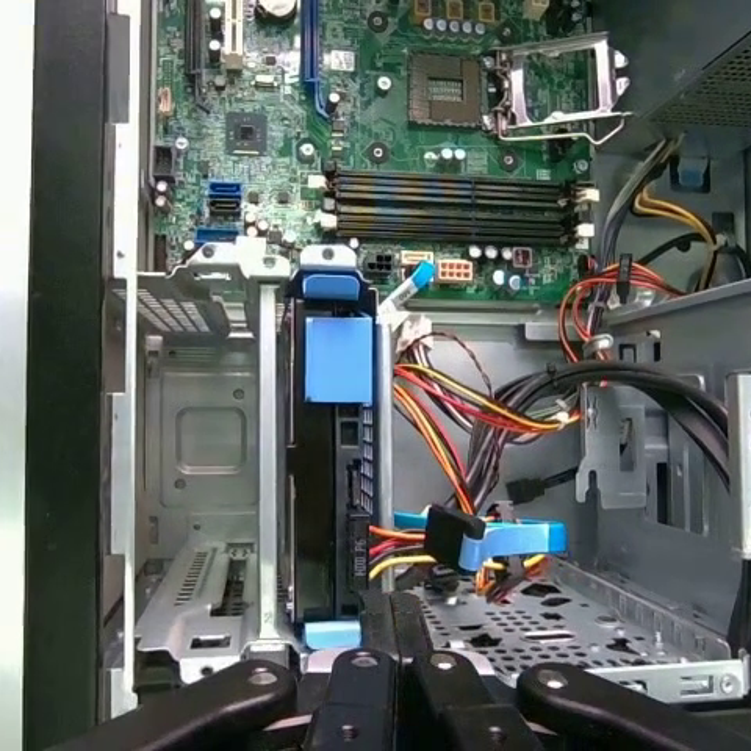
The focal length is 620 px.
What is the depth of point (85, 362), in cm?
16.6
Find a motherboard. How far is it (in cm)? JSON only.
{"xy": [321, 121], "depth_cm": 34.1}
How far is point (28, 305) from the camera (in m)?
0.17
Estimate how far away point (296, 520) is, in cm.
19.3
